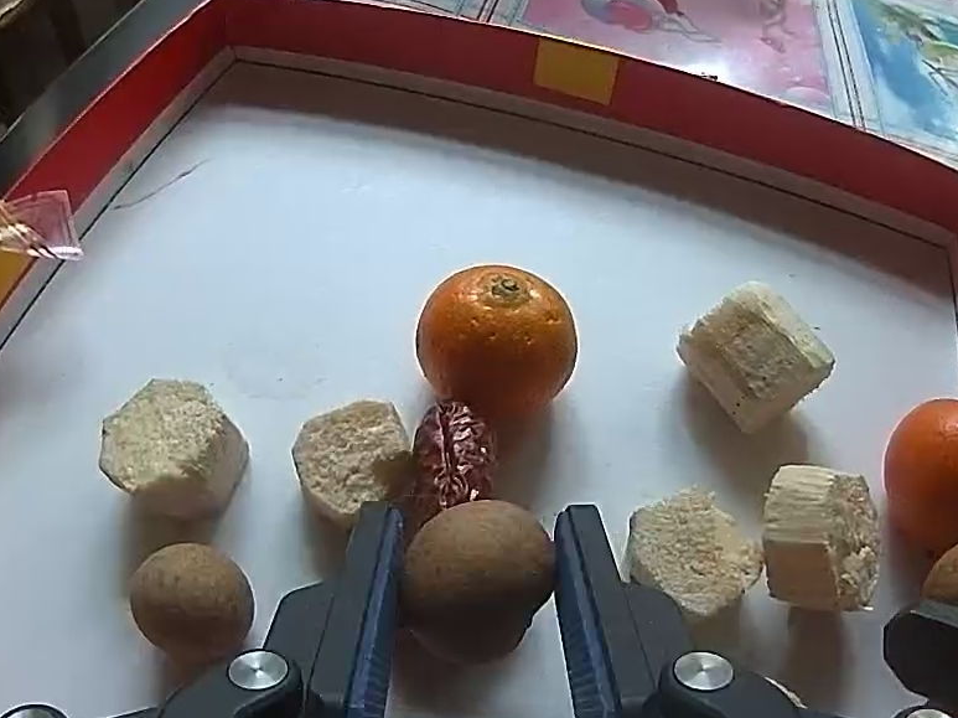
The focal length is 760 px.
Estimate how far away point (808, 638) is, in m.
0.141
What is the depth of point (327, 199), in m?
0.209
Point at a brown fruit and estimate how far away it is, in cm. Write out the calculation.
Position in the image: (480, 559)
Edge pixels: (427, 649), (520, 508)
Size in the image = √((520 - 427)² + (649 - 508)²) = 169 px
Physical size ≈ 2.6 cm
Distance = focal length × physical size / size in the image = 760 × 2.6 / 169 = 11.7 cm
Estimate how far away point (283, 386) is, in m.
0.172
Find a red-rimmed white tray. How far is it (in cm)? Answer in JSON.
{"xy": [273, 190], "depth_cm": 21.0}
